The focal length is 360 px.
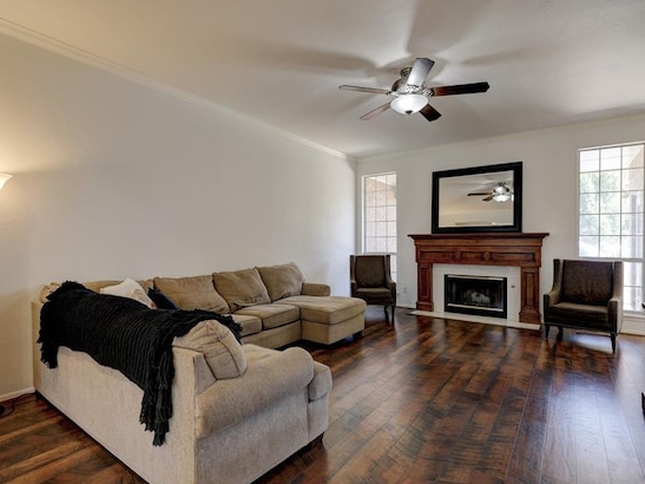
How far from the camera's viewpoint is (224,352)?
5.35 ft

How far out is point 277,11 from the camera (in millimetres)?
2512

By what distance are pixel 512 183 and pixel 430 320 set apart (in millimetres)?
2415

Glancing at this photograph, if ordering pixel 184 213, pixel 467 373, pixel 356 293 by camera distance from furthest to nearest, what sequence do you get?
pixel 356 293
pixel 184 213
pixel 467 373

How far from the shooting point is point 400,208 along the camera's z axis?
6.53 metres

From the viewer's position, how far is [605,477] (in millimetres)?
1869

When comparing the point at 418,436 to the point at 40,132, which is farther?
the point at 40,132

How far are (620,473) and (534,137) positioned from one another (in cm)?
460

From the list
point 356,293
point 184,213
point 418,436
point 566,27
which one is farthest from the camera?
point 356,293

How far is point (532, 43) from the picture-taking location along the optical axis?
113 inches

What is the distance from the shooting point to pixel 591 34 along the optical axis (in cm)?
275

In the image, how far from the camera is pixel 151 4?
2.46 meters

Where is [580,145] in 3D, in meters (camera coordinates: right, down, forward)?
(3.57, -1.33, 4.94)

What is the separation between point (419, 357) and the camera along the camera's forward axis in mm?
3749

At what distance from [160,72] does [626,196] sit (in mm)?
5822

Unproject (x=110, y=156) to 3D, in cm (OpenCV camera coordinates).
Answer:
(-198, -80, 337)

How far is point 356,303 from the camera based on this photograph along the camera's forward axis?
4.39 m

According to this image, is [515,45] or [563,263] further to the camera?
[563,263]

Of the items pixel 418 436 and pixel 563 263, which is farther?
pixel 563 263

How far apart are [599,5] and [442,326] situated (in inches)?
153

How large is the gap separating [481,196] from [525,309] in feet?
5.96

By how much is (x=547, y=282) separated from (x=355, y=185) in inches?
142

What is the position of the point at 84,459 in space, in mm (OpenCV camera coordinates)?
(-1335, 1221, 2029)
